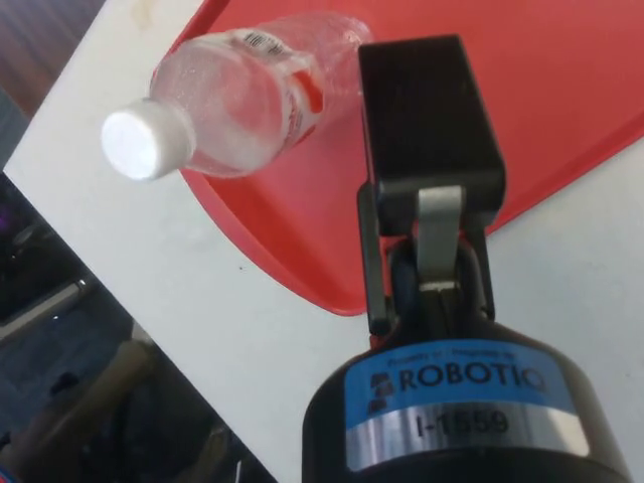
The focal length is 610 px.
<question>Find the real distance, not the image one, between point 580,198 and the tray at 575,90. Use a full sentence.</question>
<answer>The distance from point 580,198 to the tray at 575,90 is 2.9 inches.</answer>
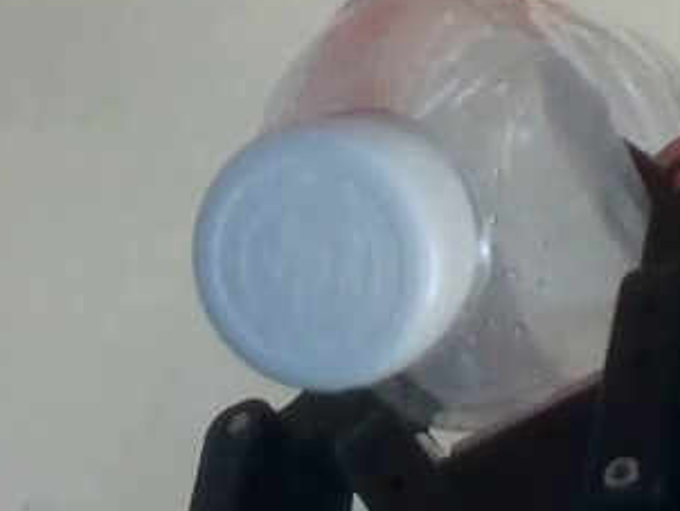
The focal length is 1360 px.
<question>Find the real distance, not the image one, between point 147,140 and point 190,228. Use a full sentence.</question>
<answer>The distance from point 147,140 to point 190,228 is 1.7 inches.</answer>
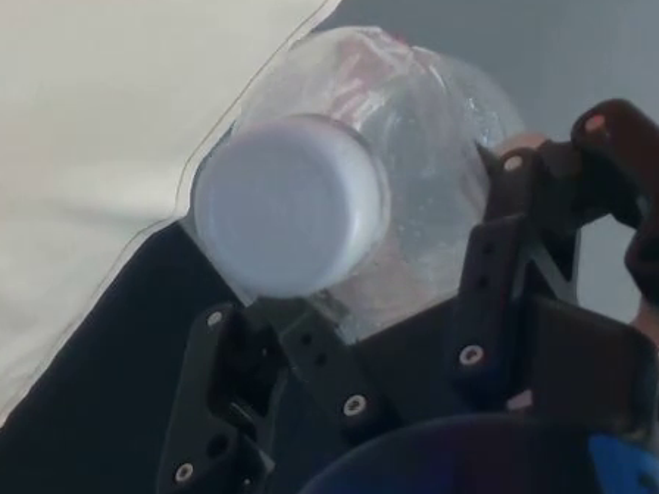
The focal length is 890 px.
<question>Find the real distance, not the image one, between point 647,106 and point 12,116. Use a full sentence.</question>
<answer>The distance from point 647,106 to point 12,116 is 33.9 inches.</answer>
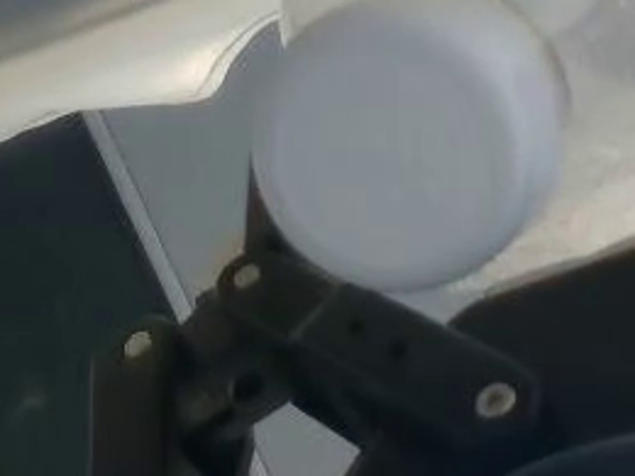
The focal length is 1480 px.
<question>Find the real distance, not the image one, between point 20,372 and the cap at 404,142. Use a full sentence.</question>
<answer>The distance from point 20,372 to the cap at 404,142 is 41.8 inches.</answer>
